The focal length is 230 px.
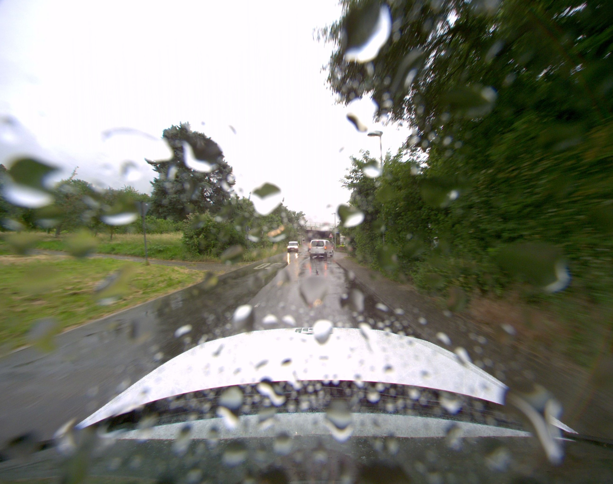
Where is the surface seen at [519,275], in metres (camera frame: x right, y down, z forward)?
(3.39, 0.56, 3.72)

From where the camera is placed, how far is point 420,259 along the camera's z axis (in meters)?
7.30

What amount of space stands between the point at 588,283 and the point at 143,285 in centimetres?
1023

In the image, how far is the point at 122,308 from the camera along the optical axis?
5.78m

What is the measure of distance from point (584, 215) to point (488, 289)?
209cm

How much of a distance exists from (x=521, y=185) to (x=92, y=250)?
979 inches

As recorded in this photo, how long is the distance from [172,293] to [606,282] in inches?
368

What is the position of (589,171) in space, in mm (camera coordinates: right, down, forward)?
(3326, -819, 2738)

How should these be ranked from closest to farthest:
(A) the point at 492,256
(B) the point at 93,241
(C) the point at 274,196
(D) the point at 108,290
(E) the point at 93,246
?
(A) the point at 492,256 < (D) the point at 108,290 < (E) the point at 93,246 < (B) the point at 93,241 < (C) the point at 274,196

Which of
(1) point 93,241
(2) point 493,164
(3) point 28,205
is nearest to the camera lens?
(2) point 493,164

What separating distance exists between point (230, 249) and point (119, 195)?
15430 millimetres

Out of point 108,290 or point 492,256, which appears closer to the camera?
point 492,256

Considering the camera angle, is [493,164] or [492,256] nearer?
[493,164]

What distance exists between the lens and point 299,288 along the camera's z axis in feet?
24.6

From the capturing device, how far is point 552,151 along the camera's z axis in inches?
125

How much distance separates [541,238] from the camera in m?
3.39

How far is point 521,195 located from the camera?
362cm

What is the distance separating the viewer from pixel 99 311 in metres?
5.51

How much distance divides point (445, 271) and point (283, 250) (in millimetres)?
34354

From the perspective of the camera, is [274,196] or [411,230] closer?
[411,230]

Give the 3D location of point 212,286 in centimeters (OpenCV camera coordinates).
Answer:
(-761, 348, 1776)

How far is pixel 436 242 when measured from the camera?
5828 millimetres

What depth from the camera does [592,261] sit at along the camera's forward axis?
281 centimetres
